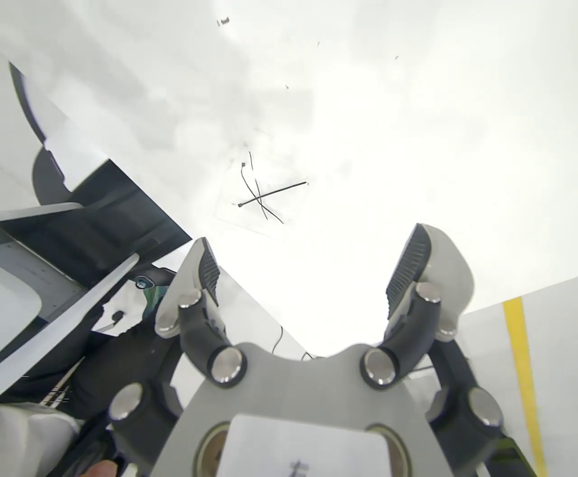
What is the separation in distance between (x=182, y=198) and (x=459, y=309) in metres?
0.310

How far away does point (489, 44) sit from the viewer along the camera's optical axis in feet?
0.617

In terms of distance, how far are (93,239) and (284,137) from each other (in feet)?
2.146

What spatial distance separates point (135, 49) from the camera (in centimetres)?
20.2

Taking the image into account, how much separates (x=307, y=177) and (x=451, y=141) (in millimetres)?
169

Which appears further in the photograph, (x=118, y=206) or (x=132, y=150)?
(x=118, y=206)

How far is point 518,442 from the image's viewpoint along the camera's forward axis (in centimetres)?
188.9

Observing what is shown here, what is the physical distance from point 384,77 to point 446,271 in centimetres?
21.2

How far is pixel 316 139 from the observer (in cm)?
23.5

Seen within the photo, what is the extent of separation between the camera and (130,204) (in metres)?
0.603

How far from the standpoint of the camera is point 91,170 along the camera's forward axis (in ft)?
1.859

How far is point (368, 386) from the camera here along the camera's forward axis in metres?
0.054

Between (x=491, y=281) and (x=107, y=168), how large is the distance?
0.907 m

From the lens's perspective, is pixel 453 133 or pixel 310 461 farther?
pixel 453 133

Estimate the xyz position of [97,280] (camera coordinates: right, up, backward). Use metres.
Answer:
(-0.561, -0.154, -0.542)

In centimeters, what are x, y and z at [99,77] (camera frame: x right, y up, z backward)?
(-22.0, 15.5, -21.4)

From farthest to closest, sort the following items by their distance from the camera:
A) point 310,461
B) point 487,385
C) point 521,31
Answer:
1. point 487,385
2. point 521,31
3. point 310,461

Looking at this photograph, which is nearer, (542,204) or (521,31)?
(521,31)

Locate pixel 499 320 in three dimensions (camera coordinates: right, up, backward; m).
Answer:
(1.212, -0.609, -1.266)

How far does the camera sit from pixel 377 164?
0.244m

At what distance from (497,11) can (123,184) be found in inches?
32.54

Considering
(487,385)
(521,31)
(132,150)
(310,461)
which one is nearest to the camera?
(310,461)

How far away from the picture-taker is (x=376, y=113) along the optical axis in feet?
0.719
